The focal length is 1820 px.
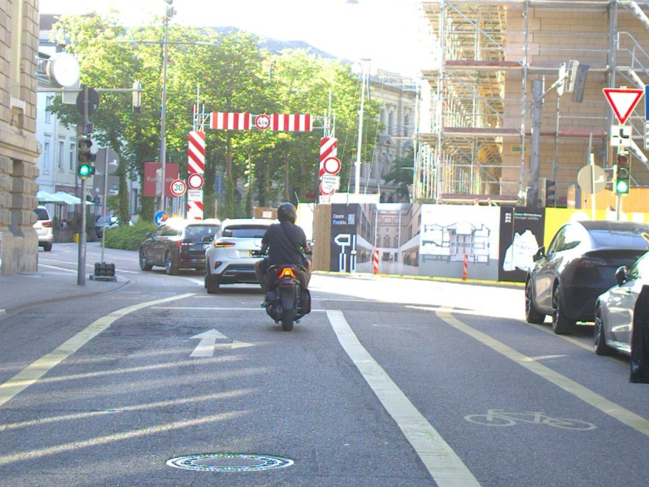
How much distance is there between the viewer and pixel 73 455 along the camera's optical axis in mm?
11572

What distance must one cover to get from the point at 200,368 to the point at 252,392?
7.94ft

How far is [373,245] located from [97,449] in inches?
1547

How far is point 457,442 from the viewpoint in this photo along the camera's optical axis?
12620mm

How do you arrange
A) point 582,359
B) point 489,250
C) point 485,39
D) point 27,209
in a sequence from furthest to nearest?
point 485,39 → point 489,250 → point 27,209 → point 582,359

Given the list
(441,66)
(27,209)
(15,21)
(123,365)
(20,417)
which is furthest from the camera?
(441,66)

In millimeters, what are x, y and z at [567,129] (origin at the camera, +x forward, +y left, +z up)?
(56732, -7524, 3505)

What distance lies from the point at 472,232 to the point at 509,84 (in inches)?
538

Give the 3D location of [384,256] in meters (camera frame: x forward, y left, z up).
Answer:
(50.72, -1.67, -0.36)

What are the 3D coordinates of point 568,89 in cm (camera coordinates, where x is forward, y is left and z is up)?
(5665, -756, 475)

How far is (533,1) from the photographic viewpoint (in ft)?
181

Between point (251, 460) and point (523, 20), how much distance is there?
46.5 metres

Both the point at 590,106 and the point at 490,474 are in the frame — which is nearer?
the point at 490,474

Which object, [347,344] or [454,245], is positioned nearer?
[347,344]

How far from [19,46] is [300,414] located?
2748 centimetres

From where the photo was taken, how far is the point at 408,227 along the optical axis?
5006 centimetres

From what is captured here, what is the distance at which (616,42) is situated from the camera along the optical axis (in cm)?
5658

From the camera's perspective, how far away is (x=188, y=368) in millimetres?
18212

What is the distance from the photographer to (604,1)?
5480 centimetres

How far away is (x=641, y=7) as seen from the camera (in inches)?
2189

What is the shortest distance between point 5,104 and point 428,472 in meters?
29.5

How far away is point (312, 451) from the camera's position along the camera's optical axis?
465 inches

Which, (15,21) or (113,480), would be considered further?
(15,21)
